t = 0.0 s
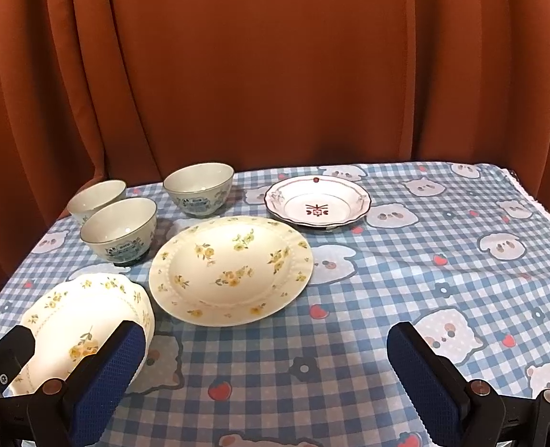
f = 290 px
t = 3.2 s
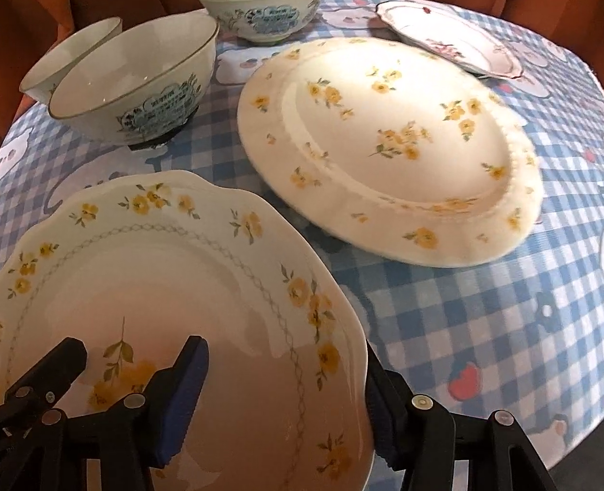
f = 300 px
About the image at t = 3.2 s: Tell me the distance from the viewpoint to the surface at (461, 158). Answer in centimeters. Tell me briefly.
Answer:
Maybe 18 cm.
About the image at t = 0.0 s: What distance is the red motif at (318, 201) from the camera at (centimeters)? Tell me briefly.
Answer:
52 cm.
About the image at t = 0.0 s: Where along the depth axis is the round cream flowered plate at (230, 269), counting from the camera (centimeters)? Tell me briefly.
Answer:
I'd say 38 cm.
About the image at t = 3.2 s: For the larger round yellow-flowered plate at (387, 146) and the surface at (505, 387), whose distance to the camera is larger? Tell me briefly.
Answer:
It would be the larger round yellow-flowered plate at (387, 146).
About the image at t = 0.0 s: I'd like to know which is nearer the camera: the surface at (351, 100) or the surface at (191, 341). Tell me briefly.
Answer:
It looks like the surface at (191, 341) is nearer.
